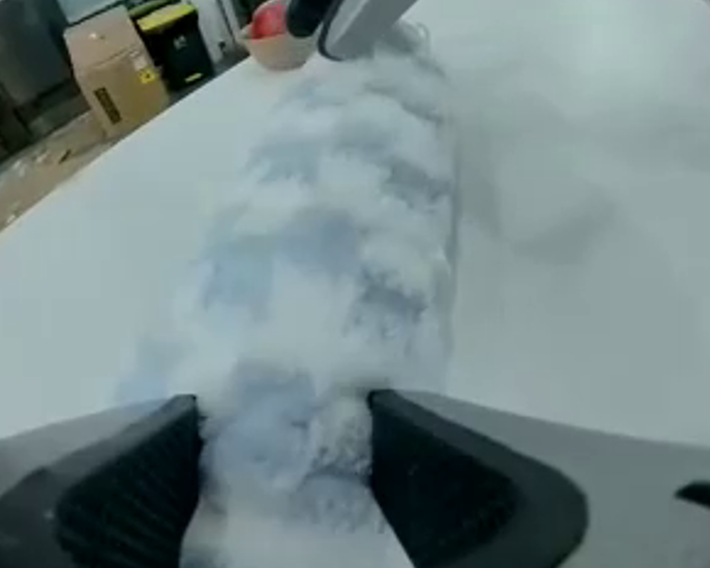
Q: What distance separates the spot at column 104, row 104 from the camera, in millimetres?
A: Estimated at 1860 millimetres.
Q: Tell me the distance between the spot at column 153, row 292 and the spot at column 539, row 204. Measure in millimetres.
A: Looks like 234 millimetres.
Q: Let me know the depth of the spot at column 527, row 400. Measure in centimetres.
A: It's 15.3 centimetres away.
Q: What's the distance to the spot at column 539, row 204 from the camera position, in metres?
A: Approximately 0.216 metres.
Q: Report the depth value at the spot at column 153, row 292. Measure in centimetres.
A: Approximately 19.4 centimetres.
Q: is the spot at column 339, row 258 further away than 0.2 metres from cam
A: nope
